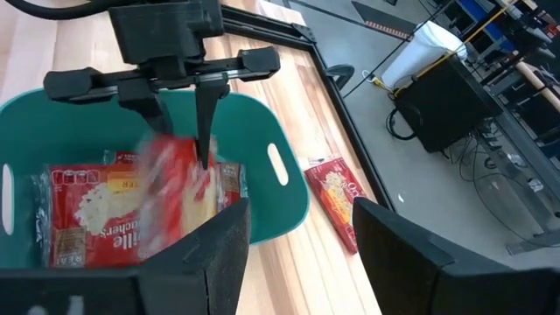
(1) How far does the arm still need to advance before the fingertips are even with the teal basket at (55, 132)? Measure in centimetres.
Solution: About 18.2 cm, forward only.
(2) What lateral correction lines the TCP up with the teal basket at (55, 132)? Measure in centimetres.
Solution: Close to 23.8 cm to the left.
